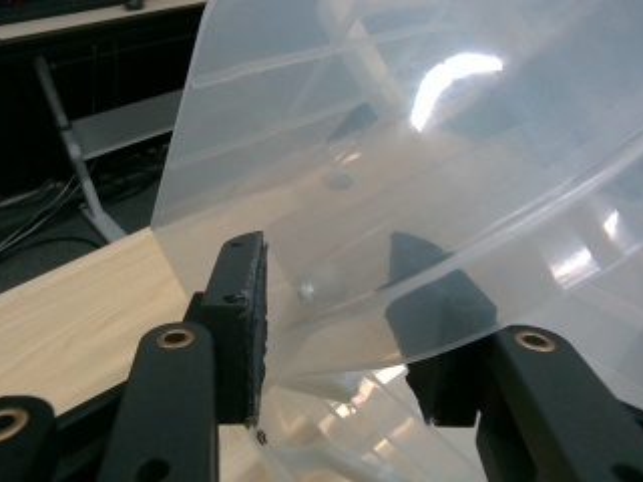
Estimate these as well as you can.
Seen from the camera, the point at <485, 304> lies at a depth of 75mm.
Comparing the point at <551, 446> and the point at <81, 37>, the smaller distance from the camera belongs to the point at <551, 446>.
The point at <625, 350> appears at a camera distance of 359mm.
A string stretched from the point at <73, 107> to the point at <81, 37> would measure 790mm.
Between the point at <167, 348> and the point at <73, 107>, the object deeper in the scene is the point at <73, 107>.
